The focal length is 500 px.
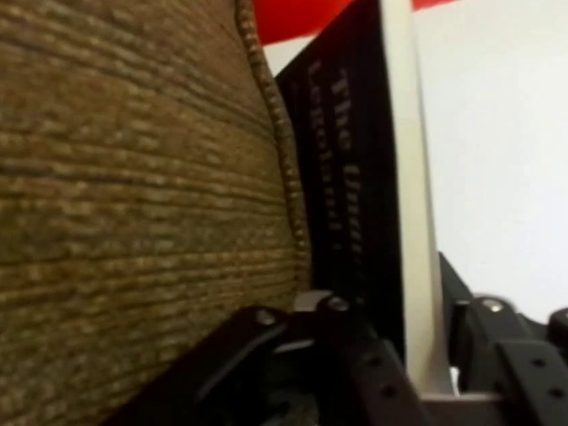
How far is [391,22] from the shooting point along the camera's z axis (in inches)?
4.97

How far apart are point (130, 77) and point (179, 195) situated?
0.026 meters

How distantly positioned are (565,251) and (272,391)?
1.199 feet

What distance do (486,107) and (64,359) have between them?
1.287 feet

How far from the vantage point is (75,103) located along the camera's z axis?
0.293 feet

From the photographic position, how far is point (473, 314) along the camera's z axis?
0.395 feet

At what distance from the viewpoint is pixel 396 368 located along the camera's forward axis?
3.66 inches

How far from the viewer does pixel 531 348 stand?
9.9cm

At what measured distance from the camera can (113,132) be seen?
96 mm

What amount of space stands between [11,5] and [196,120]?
0.045 meters

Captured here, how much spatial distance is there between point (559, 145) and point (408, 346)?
0.340 m

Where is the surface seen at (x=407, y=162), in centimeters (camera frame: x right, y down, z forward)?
(3.2, -1.3, 12.7)

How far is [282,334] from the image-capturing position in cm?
11.4

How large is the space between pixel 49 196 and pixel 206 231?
40 mm

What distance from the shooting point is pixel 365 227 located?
0.461ft

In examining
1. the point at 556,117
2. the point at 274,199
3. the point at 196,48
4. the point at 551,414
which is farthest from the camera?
the point at 556,117

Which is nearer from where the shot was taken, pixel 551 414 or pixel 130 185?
pixel 551 414

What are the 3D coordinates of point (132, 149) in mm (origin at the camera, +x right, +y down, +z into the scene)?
(-30, -13, 99)

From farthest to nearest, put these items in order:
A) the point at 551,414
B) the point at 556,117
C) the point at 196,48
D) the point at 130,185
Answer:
the point at 556,117 > the point at 196,48 > the point at 130,185 > the point at 551,414

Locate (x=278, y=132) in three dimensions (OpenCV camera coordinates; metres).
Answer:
(-0.002, -0.026, 0.163)

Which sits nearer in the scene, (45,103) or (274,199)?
(45,103)

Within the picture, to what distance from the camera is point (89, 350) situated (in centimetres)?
8.9

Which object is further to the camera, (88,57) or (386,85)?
(386,85)
